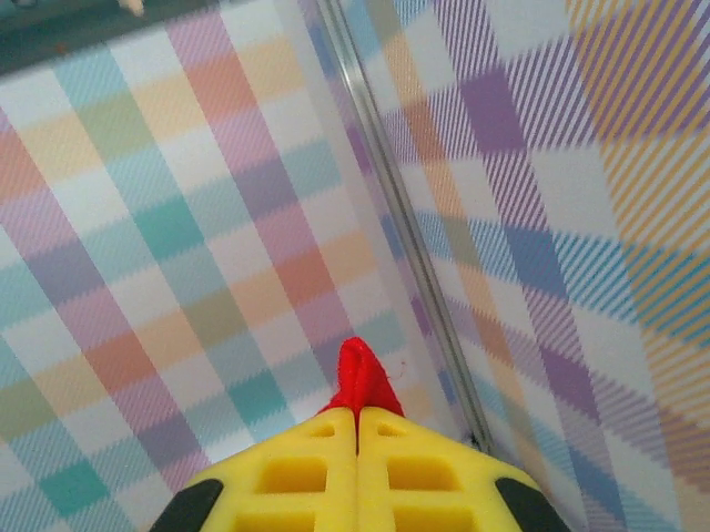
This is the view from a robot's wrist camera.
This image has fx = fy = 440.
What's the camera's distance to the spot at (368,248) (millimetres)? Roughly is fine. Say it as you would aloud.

eight hundred twenty-six millimetres

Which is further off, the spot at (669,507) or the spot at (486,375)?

the spot at (486,375)

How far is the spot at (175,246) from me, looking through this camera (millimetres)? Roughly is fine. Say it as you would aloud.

seven hundred thirty-three millimetres

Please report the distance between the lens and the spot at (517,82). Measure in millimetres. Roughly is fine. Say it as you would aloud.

four hundred six millimetres

